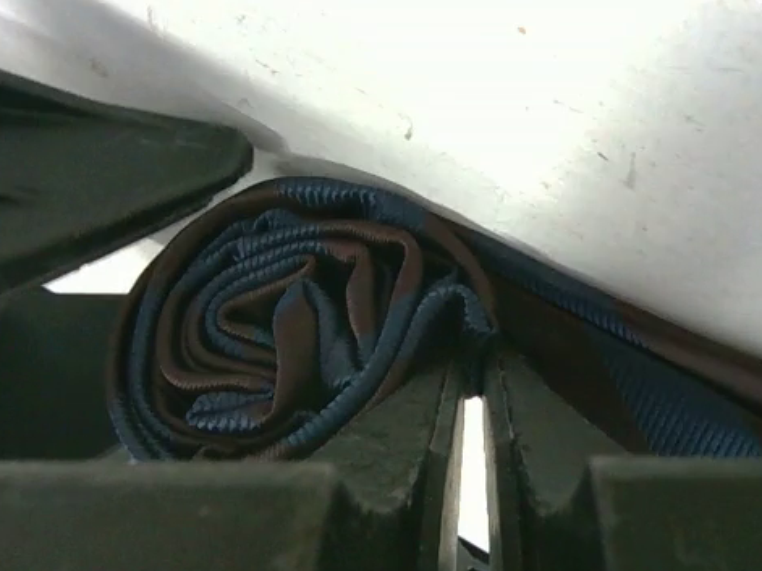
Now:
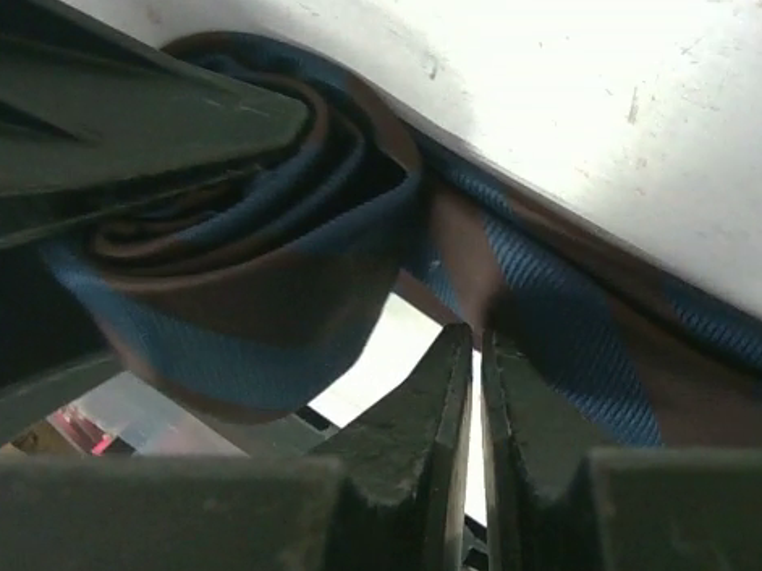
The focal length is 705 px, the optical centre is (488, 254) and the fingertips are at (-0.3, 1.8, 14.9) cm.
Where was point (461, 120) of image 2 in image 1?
[443, 183]
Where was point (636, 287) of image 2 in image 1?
[659, 342]
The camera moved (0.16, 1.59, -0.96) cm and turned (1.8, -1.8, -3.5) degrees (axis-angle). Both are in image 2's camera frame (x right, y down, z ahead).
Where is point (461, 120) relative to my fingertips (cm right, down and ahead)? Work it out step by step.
Match in image 1: (443, 183)
Lens distortion: small
Corrected for the turn = (443, 183) rotated by (-1.8, 1.8, 3.5) degrees = (469, 203)
Disparity in y = 203 - 120 = 83 px
Pixels from centre = 203 - 254 = -51 px
Depth = (focal length × move down - pixels from centre × move ahead) / disparity = (705 × 1.59 - (-51) × (-0.96)) / 83 = (1120.95 - 48.96) / 83 = 1071.99 / 83 = 12.9 cm
Right of the camera = (x - centre x) × depth / focal length = (461 - 488) × 12.9 / 705 = -0.5 cm
Down from the camera = (y - centre y) × depth / focal length = (120 - 254) × 12.9 / 705 = -2.5 cm
Offset = (right, down, depth) - fingertips = (-0.5, -2.5, 12.9) - (-0.3, 1.8, 14.9) = (-0.2, -4.3, -2.0) cm
Between the fingers? no
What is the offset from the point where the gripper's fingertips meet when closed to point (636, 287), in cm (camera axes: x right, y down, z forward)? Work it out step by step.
Match in image 1: (659, 342)
Lens distortion: small
Corrected for the turn = (659, 342) rotated by (-1.8, 1.8, 3.5) degrees = (677, 376)
Disparity in y = 376 - 287 = 89 px
Pixels from centre = 376 - 254 = 122 px
Depth = (focal length × move down - pixels from centre × move ahead) / disparity = (705 × 1.59 - 122 × (-0.96)) / 89 = (1120.95 - (-117.12)) / 89 = 1238.07 / 89 = 13.9 cm
Right of the camera = (x - centre x) × depth / focal length = (636 - 488) × 13.9 / 705 = 2.9 cm
Down from the camera = (y - centre y) × depth / focal length = (287 - 254) × 13.9 / 705 = 0.7 cm
Offset = (right, down, depth) - fingertips = (2.9, 0.7, 13.9) - (-0.3, 1.8, 14.9) = (3.2, -1.1, -1.0) cm
Between the fingers? maybe
